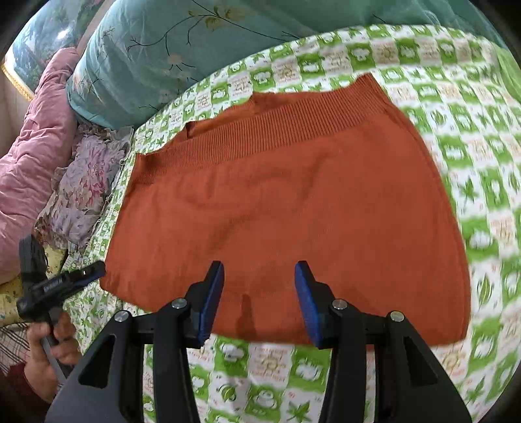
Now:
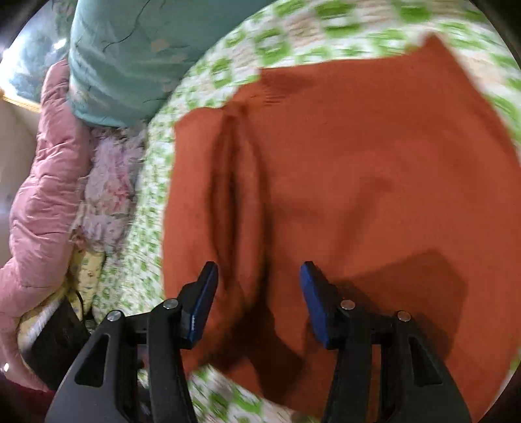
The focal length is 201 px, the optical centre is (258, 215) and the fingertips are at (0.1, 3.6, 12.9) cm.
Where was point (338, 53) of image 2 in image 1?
[306, 88]
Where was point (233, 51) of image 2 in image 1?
[233, 78]
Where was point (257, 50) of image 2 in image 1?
[252, 80]
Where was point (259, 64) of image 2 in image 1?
[252, 90]
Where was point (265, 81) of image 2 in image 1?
[254, 102]
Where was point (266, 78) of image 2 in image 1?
[255, 99]
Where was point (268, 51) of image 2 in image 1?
[260, 82]
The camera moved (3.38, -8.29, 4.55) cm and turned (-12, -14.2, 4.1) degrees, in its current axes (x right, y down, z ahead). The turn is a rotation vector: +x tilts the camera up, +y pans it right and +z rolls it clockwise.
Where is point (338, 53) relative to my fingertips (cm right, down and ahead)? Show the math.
Same point in image 1: (306, 88)
Lens distortion: too large to triangulate
Depth: about 13.4 cm
Right of the camera: about 7.7 cm
Down from the camera: about -15.5 cm
Offset = (right, down, depth) - fingertips = (7.7, -15.5, 13.4) - (0.1, 3.6, 12.9) = (7.6, -19.1, 0.5) cm
If I closed now, would that point be between the fingertips? no
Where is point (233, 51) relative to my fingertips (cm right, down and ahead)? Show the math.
Same point in image 1: (233, 78)
Lens distortion: too large to triangulate
Depth: about 19.3 cm
Right of the camera: about -3.2 cm
Down from the camera: about -21.0 cm
Offset = (right, down, depth) - fingertips = (-3.2, -21.0, 19.3) - (0.1, 3.6, 12.9) = (-3.3, -24.6, 6.4) cm
If I closed now, would that point be between the fingertips? no
